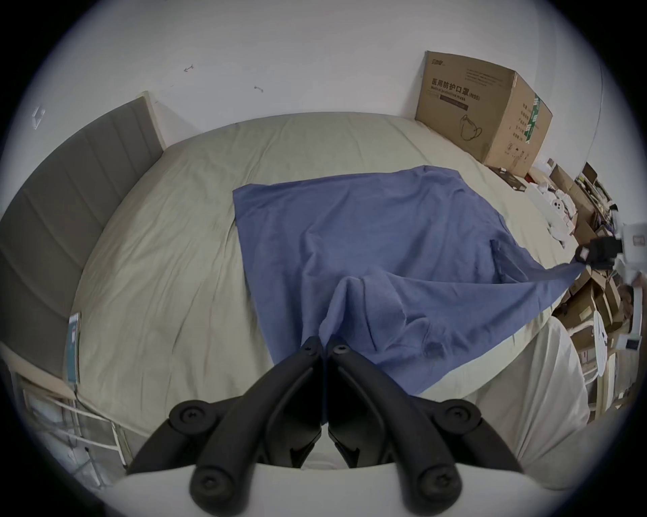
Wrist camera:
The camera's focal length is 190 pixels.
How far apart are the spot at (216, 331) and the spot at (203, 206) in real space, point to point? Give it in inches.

10.8 in

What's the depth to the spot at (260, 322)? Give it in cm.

21.2 cm

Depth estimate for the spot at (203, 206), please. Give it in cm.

34.3 cm

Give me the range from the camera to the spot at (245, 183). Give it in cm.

38.5 cm

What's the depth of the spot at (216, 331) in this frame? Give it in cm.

20.3 cm

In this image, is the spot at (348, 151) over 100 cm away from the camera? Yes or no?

no

